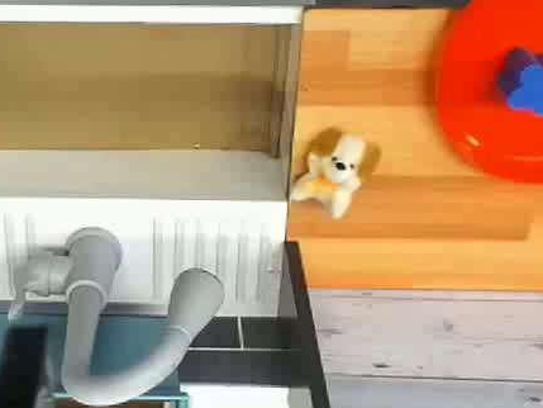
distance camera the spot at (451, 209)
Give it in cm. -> 79.7cm
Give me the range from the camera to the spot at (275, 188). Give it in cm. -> 81.4cm
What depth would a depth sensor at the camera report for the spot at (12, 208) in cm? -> 77.9cm
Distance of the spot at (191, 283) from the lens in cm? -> 72.3cm
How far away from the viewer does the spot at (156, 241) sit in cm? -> 79.2cm
